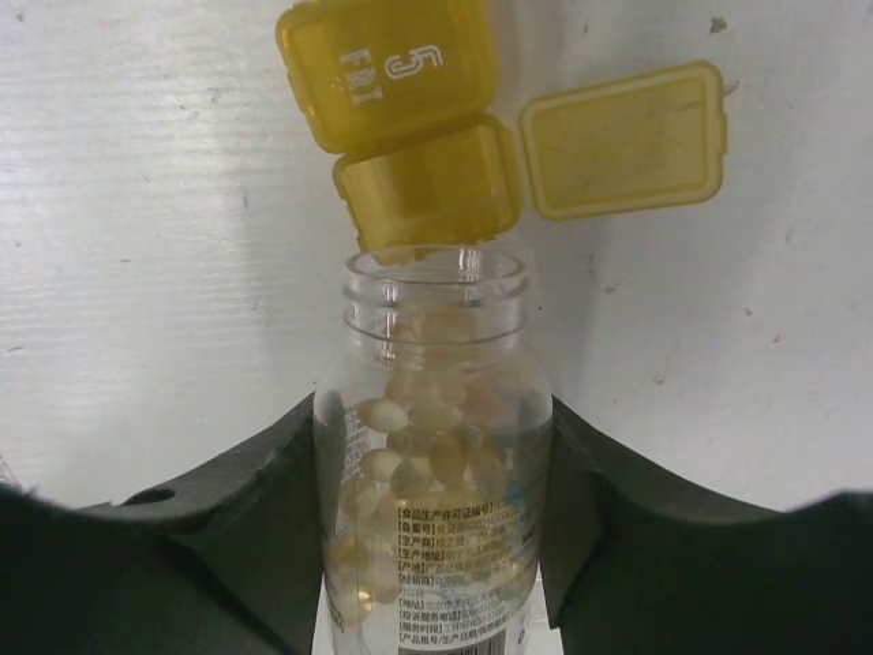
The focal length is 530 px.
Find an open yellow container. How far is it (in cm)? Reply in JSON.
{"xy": [430, 198], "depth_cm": 12.3}
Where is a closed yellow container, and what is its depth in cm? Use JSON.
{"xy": [386, 68], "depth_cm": 10.6}
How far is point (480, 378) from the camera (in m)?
0.099
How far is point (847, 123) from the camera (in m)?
0.138
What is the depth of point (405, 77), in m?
0.107
